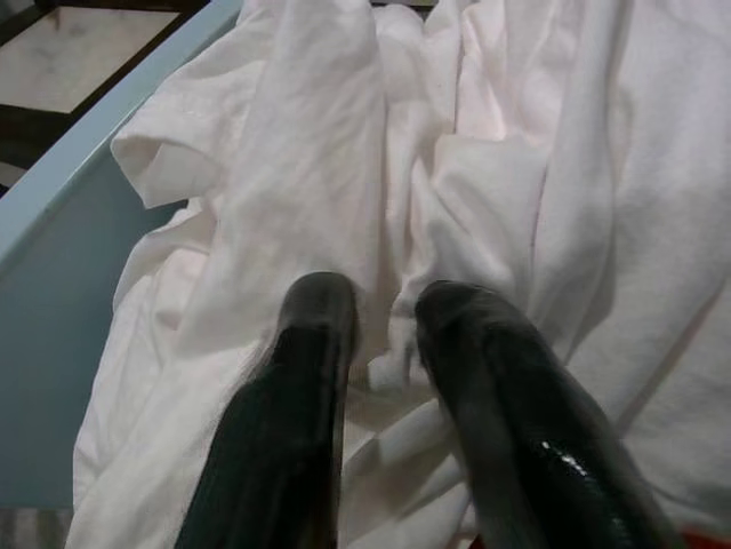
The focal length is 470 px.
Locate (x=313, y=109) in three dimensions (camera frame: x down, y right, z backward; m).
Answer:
(-0.045, -0.016, -0.123)

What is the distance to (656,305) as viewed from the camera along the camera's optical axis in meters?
0.089

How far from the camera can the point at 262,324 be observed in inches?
4.76

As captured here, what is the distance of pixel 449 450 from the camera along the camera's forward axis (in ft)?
0.324

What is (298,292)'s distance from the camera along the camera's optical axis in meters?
0.092

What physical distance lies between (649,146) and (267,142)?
89 millimetres

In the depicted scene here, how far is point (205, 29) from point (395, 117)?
185mm

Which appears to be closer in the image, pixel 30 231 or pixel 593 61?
pixel 593 61

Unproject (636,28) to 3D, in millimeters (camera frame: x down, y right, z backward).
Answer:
(-54, 57, -101)

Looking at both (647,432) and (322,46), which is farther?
(322,46)

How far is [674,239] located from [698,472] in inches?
1.78

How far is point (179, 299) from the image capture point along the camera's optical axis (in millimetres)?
146

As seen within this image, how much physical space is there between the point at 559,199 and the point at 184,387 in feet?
0.334

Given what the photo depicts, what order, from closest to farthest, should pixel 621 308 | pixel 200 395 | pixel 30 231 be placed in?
pixel 621 308
pixel 200 395
pixel 30 231

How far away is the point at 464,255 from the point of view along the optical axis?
3.86 inches

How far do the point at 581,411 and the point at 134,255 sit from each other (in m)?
0.197

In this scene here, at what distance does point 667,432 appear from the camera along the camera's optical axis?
0.302 ft

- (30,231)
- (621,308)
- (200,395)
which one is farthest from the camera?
(30,231)

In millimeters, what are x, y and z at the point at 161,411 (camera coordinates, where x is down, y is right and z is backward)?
(35, -56, -121)

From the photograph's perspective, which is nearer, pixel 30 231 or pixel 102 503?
pixel 102 503

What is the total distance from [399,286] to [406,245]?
0.033ft

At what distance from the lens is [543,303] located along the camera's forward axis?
95mm

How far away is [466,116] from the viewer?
0.413 feet
